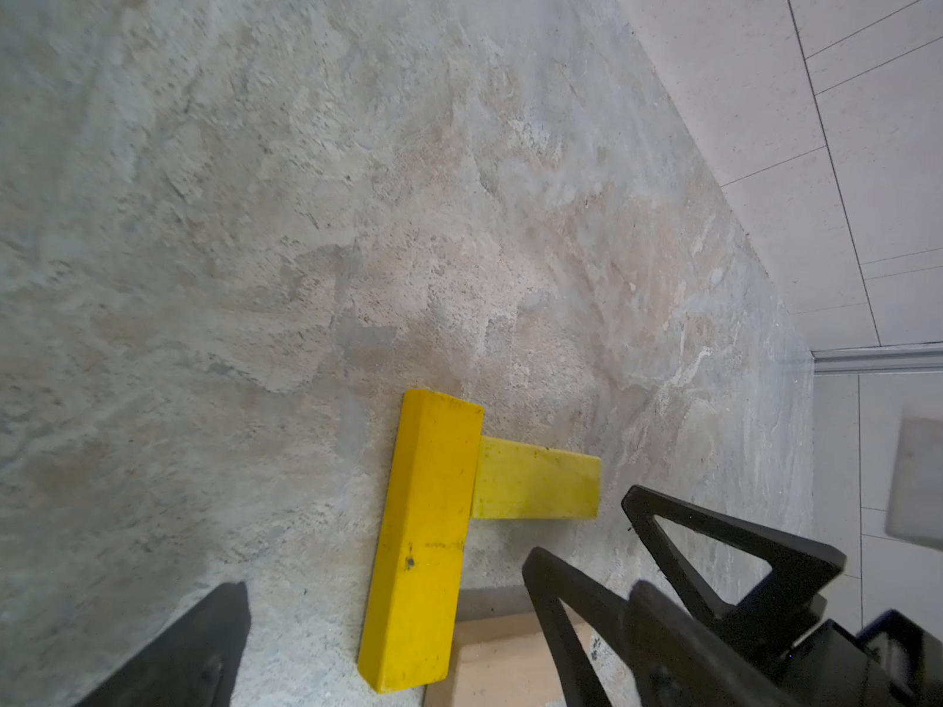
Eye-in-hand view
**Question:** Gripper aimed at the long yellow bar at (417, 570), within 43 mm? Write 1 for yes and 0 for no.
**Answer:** 1

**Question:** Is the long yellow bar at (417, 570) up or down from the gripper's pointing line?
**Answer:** down

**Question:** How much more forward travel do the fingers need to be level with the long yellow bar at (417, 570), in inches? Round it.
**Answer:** about 1 in

